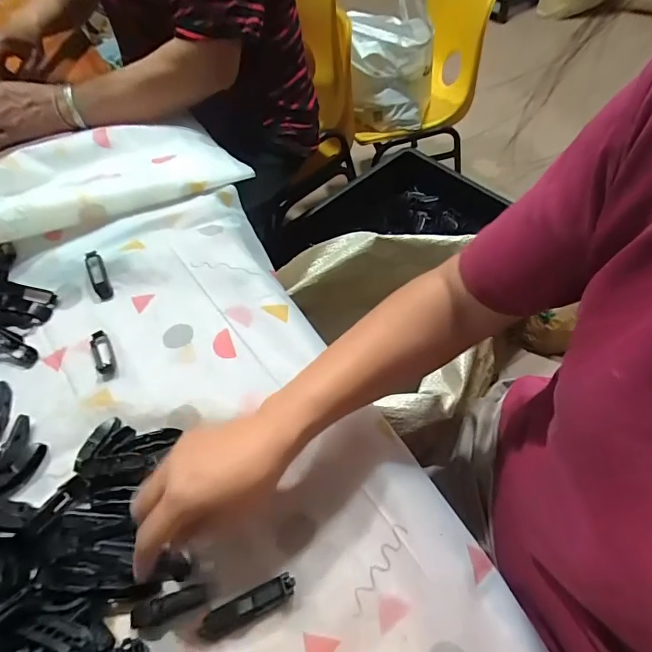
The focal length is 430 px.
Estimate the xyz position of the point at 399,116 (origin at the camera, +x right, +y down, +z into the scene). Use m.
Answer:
(0.185, -0.524, 1.056)

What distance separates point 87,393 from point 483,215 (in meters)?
0.87

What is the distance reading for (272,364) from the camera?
1.465ft

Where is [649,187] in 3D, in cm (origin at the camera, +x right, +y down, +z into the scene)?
(16.4, -7.0, 20.8)

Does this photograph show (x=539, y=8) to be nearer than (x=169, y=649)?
No

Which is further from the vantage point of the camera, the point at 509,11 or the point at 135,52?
the point at 509,11

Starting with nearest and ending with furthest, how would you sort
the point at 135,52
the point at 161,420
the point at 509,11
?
the point at 161,420, the point at 135,52, the point at 509,11

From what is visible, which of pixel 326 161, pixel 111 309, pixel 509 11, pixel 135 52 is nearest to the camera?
pixel 111 309

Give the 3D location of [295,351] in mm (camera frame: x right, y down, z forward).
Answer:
(-31, 25, 455)

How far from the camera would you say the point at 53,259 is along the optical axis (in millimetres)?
525

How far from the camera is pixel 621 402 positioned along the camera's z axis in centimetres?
22.2

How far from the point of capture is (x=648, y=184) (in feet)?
0.68

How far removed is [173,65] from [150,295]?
13.50 inches

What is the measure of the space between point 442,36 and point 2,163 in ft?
3.25

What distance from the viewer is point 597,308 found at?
0.792 feet

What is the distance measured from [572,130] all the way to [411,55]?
3.611ft

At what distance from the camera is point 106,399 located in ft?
1.44

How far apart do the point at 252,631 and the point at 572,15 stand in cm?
240.6

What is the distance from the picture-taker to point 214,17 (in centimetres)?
57.5

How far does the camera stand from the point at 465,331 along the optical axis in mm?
363

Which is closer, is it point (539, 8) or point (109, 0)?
point (109, 0)

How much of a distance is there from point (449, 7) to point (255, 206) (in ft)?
2.30

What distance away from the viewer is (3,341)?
0.48 m
